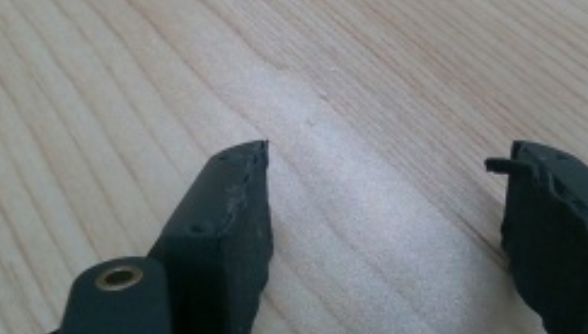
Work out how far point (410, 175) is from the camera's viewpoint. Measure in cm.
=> 11.5
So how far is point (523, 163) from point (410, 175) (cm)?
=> 3.5
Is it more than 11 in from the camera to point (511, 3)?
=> no
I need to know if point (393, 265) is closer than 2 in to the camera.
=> no
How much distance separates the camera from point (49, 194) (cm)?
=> 12.2
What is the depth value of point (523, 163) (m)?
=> 0.083
